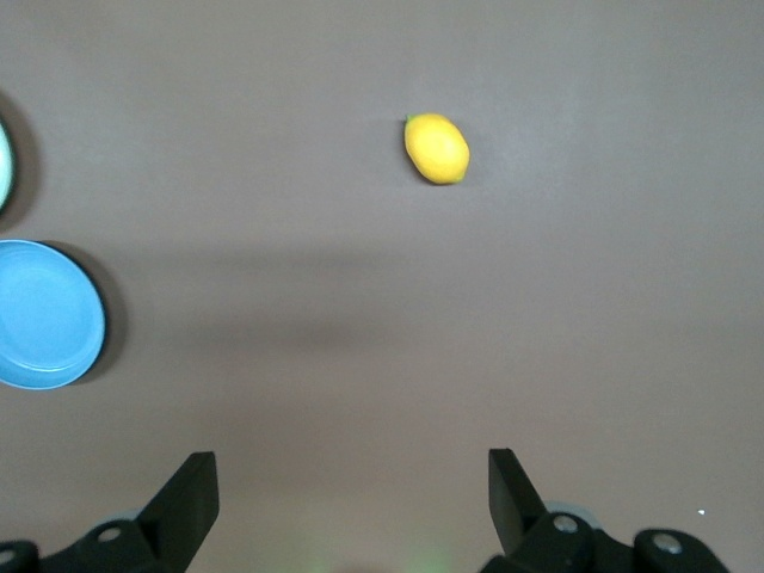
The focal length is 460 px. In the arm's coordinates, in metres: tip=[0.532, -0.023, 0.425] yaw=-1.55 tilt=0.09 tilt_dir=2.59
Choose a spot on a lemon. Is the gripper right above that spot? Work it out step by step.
Lemon: at (436, 146)
Going straight down, the gripper lands at: (389, 270)
Offset right in the image ≈ 0.054 m
Offset up in the image ≈ 0.146 m
Image right, in the arm's axes = (cos(yaw), sin(yaw)) = (cos(-1.55), sin(-1.55)) = (0.021, -1.000)
Image up, in the arm's axes = (-sin(yaw), cos(yaw)) = (1.000, 0.021)
Move = offset right × image right + offset up × image up = 0.054 × (0.021, -1.000) + 0.146 × (1.000, 0.021) = (0.147, -0.051) m
Goal = tip + move = (0.532, -0.023) + (0.147, -0.051) = (0.679, -0.074) m
Distance to move = √(0.147² + (-0.051)²) = 0.156 m
Lined up (within 0.02 m)? 0.156 ≥ 0.02, so no
